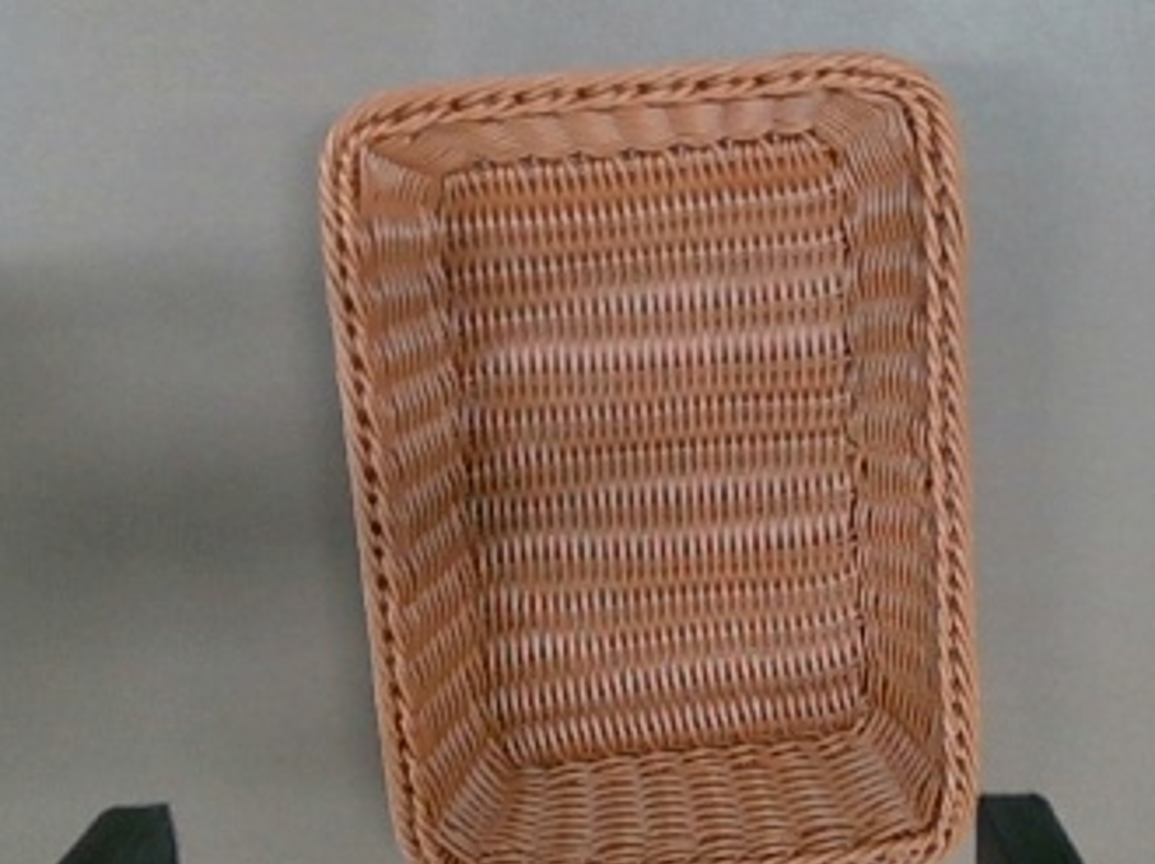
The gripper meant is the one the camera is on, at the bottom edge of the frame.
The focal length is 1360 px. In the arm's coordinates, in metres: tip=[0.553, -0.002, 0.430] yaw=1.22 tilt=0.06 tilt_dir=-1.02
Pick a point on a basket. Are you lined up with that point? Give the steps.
Basket: at (649, 309)
Spot straight below the gripper: (673, 306)
Error right in the image ≈ -0.010 m
Error up in the image ≈ -0.001 m
Image right, in the arm's axes = (cos(yaw), sin(yaw)) = (cos(1.22), sin(1.22)) = (0.344, 0.939)
Image up, in the arm's axes = (-sin(yaw), cos(yaw)) = (-0.939, 0.344)
Move = error right × image right + error up × image up = -0.010 × (0.344, 0.939) + (-0.001) × (-0.939, 0.344) = (-0.003, -0.010) m
Target = tip + move = (0.553, -0.002) + (-0.003, -0.010) = (0.550, -0.012) m
Distance to move = √((-0.003)² + (-0.010)²) = 0.010 m
Lined up (within 0.02 m)? 0.010 < 0.02, so yes
